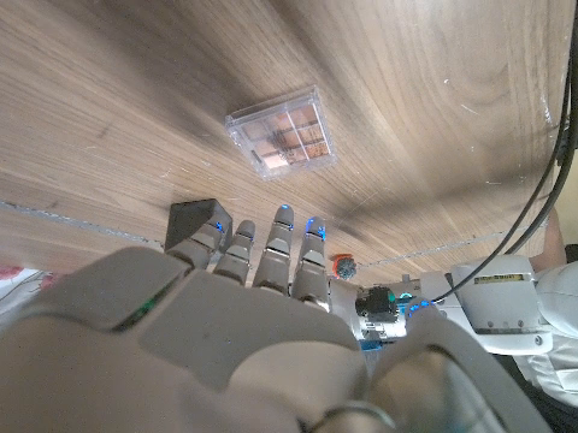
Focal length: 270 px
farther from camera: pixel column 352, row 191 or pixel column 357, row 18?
Pixel column 352, row 191.

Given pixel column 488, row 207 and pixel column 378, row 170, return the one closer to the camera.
Pixel column 378, row 170.

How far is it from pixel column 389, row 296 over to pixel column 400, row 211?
120 millimetres.

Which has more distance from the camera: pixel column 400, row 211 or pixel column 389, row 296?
Pixel column 400, row 211.

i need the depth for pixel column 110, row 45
154 millimetres.

